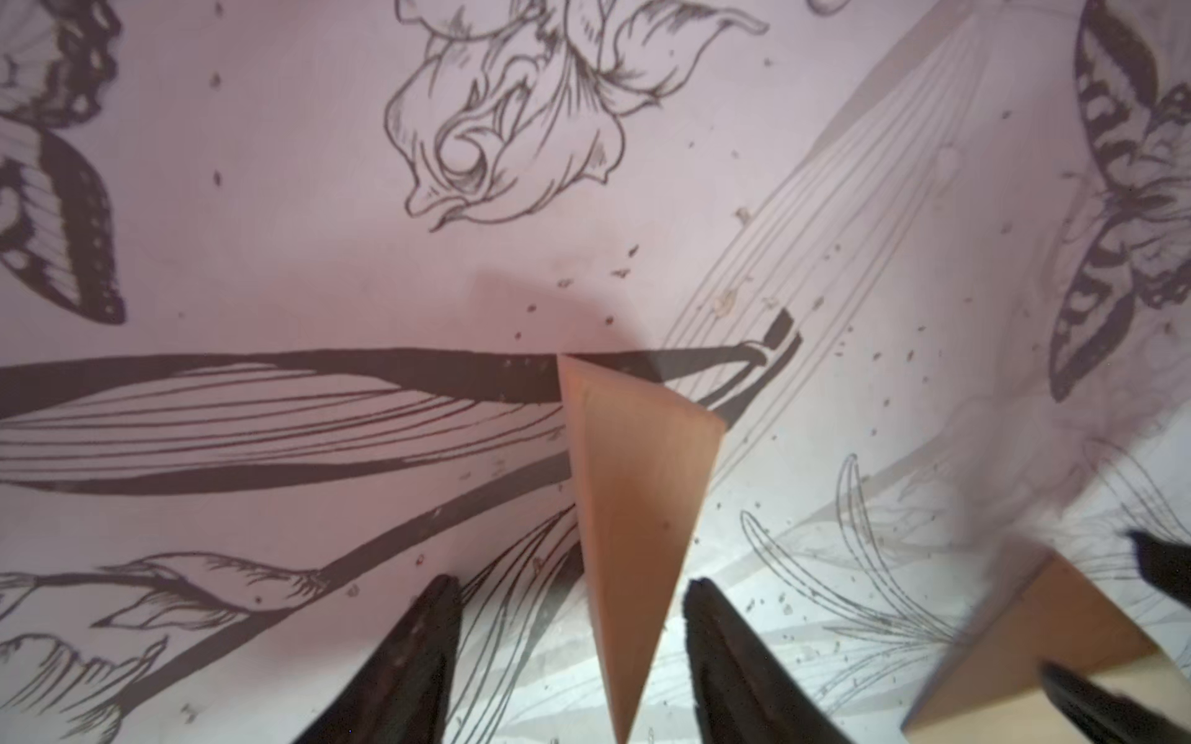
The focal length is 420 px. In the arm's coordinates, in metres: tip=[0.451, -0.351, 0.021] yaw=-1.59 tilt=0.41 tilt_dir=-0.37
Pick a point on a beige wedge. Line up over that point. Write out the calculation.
Beige wedge: pixel (634, 514)
Spot straight below the gripper: (576, 600)
Error right in the picture ~ 0.006 m
Error up in the picture ~ 0.028 m
Picture right, in the arm's axes = (cos(yaw), sin(yaw)) = (cos(-1.59), sin(-1.59)) = (-0.019, -1.000)
Picture up, in the arm's axes = (-sin(yaw), cos(yaw)) = (1.000, -0.019)
Move = error right * picture right + error up * picture up = 0.006 * (-0.019, -1.000) + 0.028 * (1.000, -0.019) = (0.028, -0.007) m
Target = tip + move = (0.451, -0.351) + (0.028, -0.007) = (0.479, -0.358) m
Distance to move = sqrt(0.028**2 + (-0.007)**2) = 0.029 m
Lined up already (within 0.02 m)? 0.029 >= 0.02, so no
